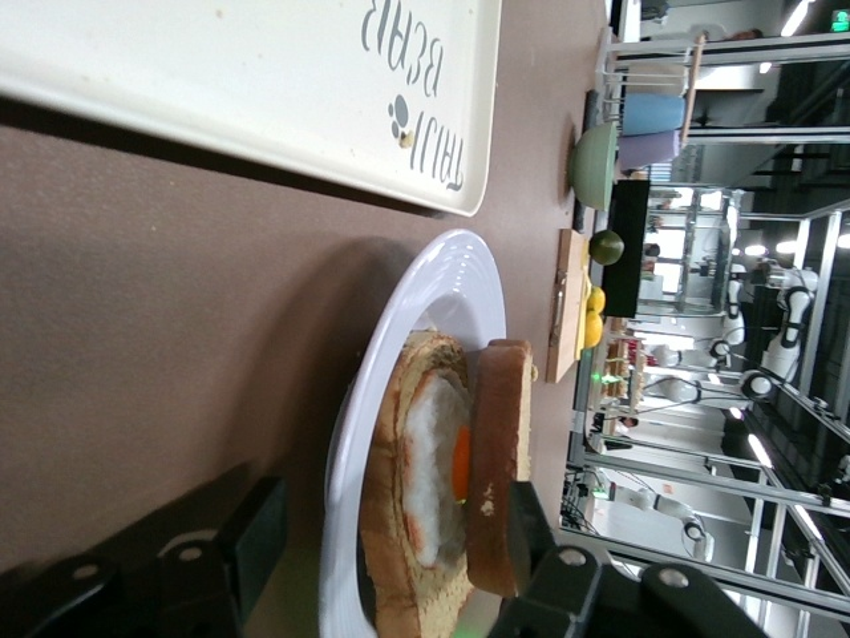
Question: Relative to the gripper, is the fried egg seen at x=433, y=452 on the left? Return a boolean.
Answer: False

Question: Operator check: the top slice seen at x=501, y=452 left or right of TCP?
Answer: Right

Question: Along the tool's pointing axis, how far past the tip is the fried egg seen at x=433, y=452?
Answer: 5.2 cm

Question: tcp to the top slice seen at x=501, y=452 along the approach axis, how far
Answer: 3.1 cm

